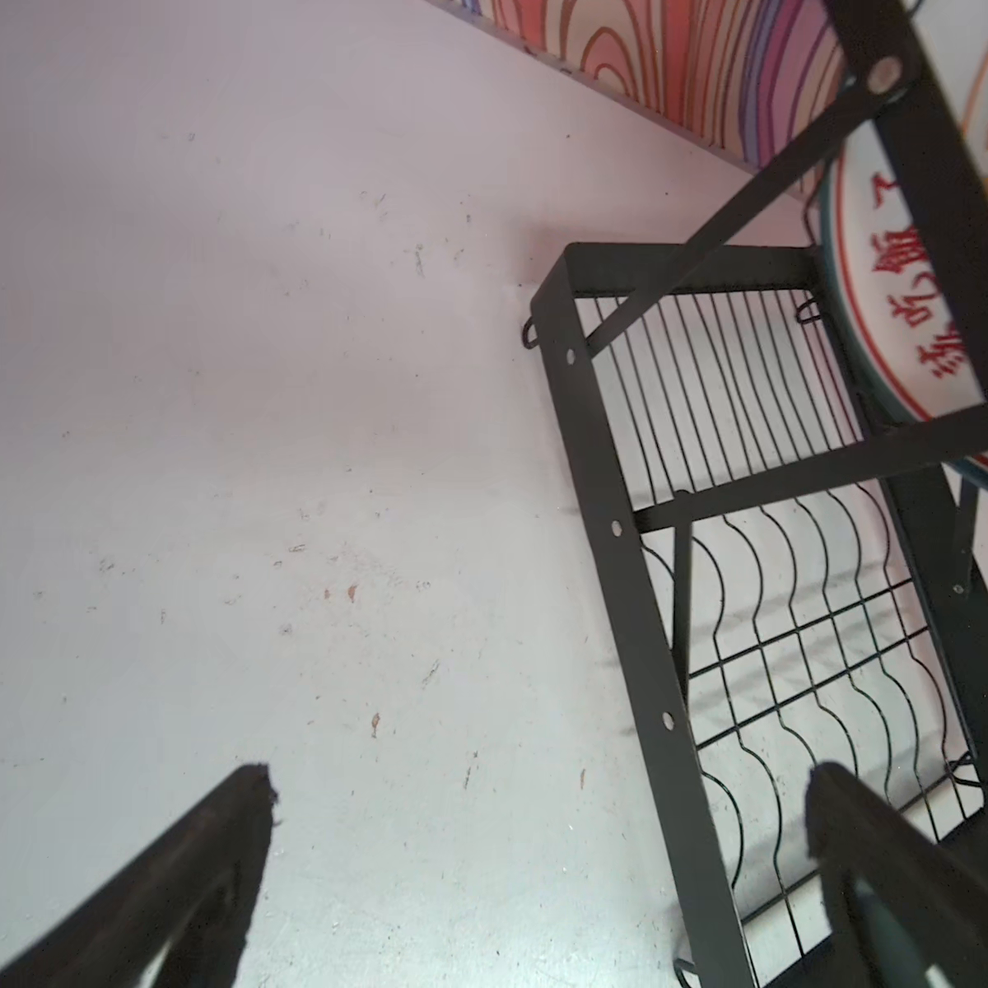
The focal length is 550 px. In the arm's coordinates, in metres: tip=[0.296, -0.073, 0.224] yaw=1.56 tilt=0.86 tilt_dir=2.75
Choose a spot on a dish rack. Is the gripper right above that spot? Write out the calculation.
Dish rack: pixel (695, 509)
Going straight down, the gripper lands at: (363, 720)
Error right in the image ≈ 0.122 m
Error up in the image ≈ 0.087 m
Image right, in the arm's axes = (cos(yaw), sin(yaw)) = (cos(1.56), sin(1.56)) = (0.011, 1.000)
Image up, in the arm's axes = (-sin(yaw), cos(yaw)) = (-1.000, 0.011)
Move = error right · image right + error up · image up = 0.122 · (0.011, 1.000) + 0.087 · (-1.000, 0.011) = (-0.086, 0.123) m
Goal = tip + move = (0.296, -0.073) + (-0.086, 0.123) = (0.210, 0.050) m
Distance to move = √((-0.086)² + 0.123²) = 0.150 m
Lined up (within 0.02 m)? 0.150 ≥ 0.02, so no
